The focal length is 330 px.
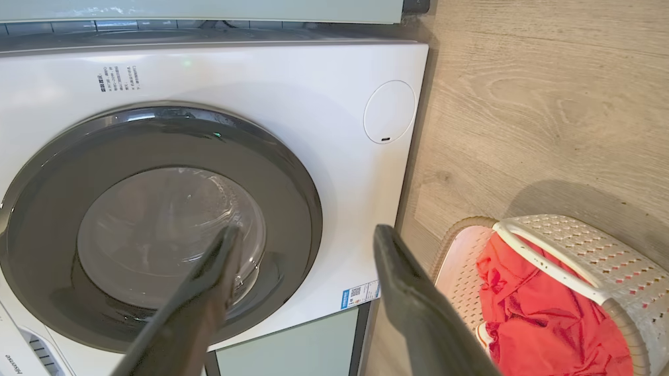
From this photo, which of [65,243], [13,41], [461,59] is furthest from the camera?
[461,59]

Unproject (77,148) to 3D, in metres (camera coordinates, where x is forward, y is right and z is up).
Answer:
(0.390, -0.333, 0.051)

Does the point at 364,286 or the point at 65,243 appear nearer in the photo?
the point at 65,243

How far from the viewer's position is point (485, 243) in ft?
1.41

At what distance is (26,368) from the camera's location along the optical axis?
53.7cm

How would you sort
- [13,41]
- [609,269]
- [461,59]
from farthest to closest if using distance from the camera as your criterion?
[461,59] > [13,41] > [609,269]

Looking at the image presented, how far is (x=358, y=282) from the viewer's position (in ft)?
2.59

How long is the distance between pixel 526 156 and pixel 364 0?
1.087 ft

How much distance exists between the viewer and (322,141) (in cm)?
56.4

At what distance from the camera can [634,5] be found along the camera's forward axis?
1.123 feet

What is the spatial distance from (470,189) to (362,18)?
0.34m

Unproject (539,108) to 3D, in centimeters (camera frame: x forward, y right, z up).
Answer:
(45.3, 27.2, 10.6)

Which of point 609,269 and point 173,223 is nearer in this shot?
point 609,269

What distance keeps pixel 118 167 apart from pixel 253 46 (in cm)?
26.0

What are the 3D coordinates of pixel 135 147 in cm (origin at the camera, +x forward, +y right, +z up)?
(42.4, -27.3, 5.6)

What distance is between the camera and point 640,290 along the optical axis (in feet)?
0.96

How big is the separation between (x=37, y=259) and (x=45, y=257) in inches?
0.41

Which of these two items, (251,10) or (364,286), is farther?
(364,286)

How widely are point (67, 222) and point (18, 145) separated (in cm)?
12.8

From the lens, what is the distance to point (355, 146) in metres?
0.60

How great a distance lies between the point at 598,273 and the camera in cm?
29.3

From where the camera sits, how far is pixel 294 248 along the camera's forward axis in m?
0.61

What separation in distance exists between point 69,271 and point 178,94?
0.34 meters
